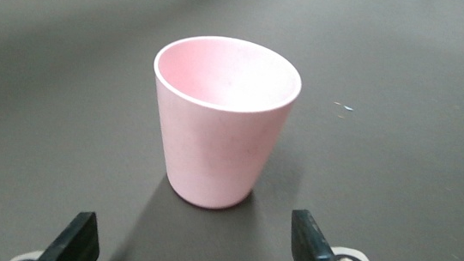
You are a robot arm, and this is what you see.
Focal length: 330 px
Prompt: Would a 38 mm slot accommodate the pink cup @ (228, 91) widthwise? Reply YES or NO.
Response: NO

Prompt: How much does the pink cup @ (228, 91) measure along its longest side?
Response: 97 mm

